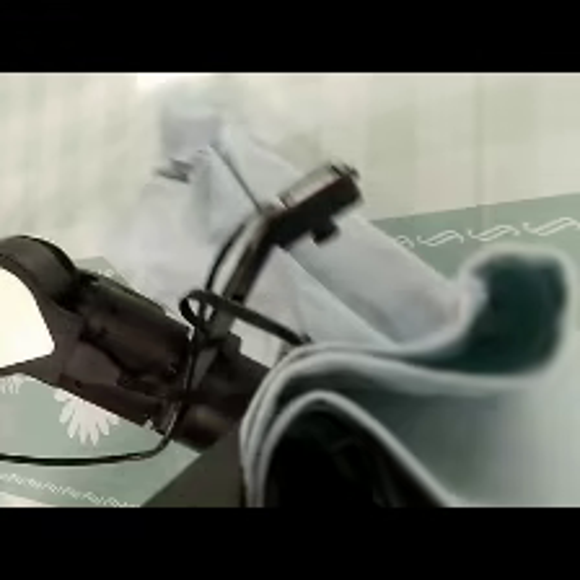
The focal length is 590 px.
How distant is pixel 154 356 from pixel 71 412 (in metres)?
0.33

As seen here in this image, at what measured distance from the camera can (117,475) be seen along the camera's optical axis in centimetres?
58.7

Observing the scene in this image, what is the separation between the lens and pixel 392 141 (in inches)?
16.99

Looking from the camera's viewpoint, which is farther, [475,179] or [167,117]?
[167,117]

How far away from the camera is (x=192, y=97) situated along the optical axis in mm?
561

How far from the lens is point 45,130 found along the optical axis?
716 mm

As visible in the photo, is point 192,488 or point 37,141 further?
point 37,141

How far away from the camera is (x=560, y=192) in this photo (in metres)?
0.36

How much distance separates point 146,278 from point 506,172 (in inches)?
12.95

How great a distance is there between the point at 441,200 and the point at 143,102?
343 mm

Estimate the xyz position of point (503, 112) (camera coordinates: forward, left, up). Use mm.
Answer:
(383, -162, 135)

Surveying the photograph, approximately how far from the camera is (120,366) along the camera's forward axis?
35.2 cm

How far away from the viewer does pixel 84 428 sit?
2.048 ft

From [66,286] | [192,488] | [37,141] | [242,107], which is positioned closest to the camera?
[192,488]

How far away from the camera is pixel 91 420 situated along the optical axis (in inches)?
24.28

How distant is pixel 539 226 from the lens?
14.34 inches

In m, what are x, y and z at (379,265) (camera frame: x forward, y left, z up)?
(0.415, -0.089, 0.040)

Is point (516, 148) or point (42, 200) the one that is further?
point (42, 200)

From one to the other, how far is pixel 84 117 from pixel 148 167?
0.14 meters

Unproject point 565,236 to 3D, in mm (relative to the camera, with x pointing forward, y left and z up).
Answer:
(355, -187, 51)

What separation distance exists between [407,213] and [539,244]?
9.1 centimetres

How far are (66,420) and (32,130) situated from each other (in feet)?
1.19

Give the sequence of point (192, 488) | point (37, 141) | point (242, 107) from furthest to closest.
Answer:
point (37, 141), point (242, 107), point (192, 488)
